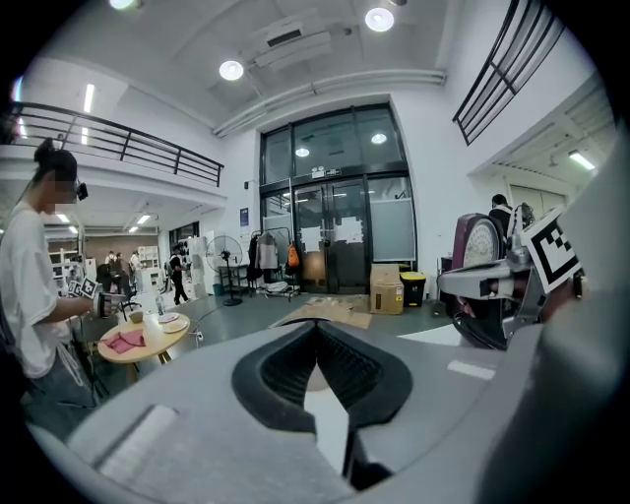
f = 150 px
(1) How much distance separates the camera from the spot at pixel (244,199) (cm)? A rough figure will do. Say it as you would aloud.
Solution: Three hundred thirty-nine centimetres
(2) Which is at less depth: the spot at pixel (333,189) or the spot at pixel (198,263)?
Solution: The spot at pixel (333,189)
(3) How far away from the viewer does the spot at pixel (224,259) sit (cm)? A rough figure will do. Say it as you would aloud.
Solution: Two hundred seventy-four centimetres
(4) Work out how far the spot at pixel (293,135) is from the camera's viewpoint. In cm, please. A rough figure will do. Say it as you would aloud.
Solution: Three hundred twenty-eight centimetres
